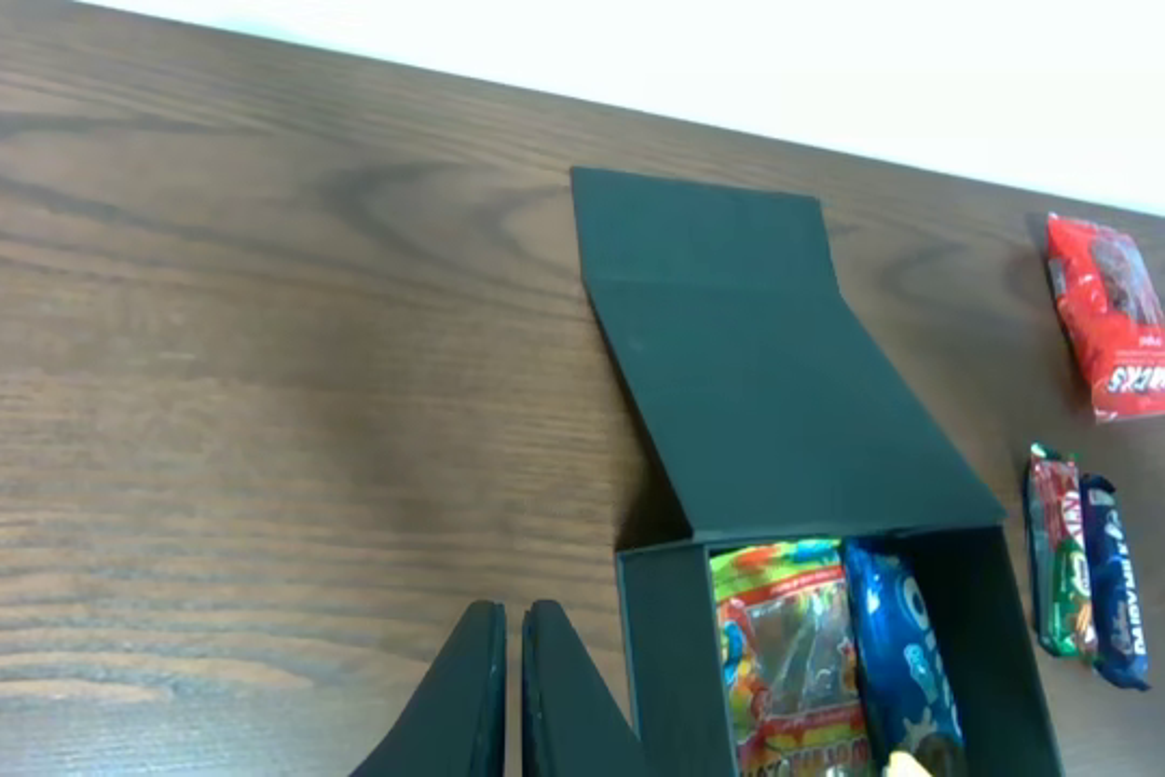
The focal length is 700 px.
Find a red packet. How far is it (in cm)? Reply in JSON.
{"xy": [1101, 283], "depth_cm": 55.2}
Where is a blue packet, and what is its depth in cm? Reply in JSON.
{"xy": [1120, 661], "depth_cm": 45.4}
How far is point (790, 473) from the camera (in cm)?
35.4
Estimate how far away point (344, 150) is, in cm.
40.2
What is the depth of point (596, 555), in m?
0.383
